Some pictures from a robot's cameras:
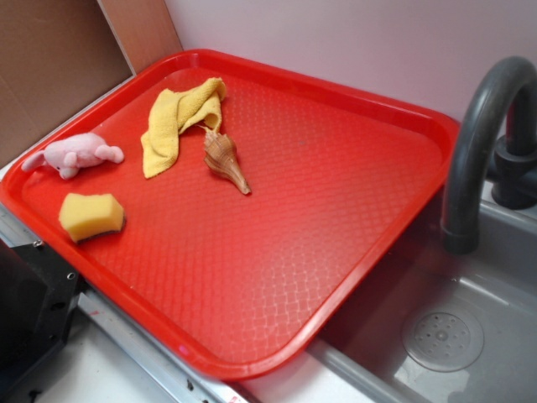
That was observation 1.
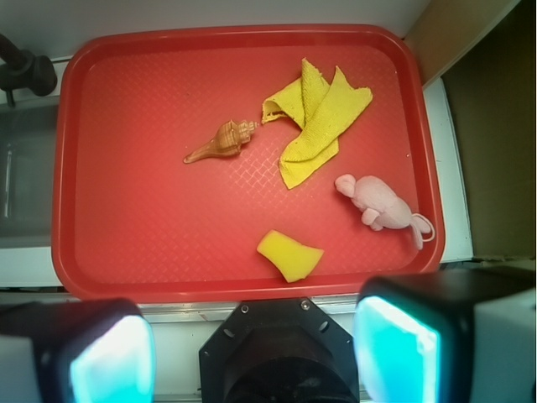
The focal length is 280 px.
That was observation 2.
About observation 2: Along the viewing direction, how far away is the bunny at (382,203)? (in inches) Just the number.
10.4

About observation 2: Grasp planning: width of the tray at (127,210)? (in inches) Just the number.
16.3

